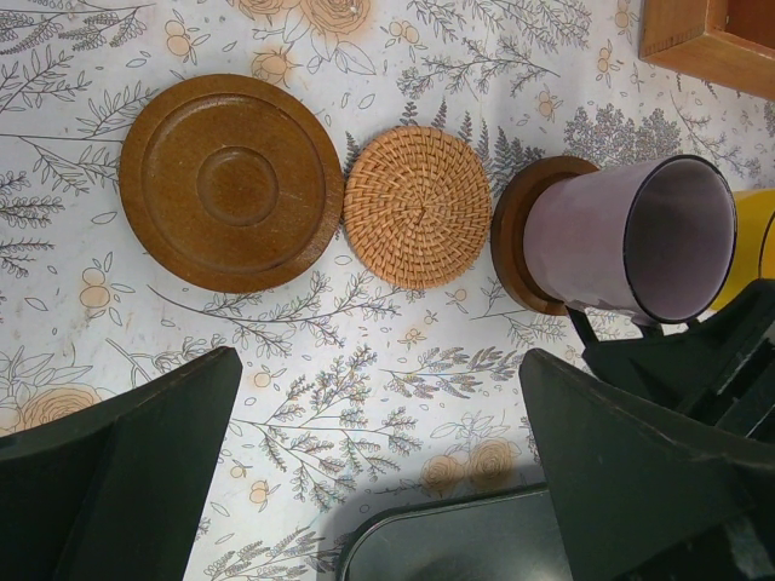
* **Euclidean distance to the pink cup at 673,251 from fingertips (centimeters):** 23.4
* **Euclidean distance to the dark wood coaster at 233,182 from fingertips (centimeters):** 14.2
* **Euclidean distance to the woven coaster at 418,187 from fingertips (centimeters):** 15.8
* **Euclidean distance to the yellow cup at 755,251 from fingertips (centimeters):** 26.3
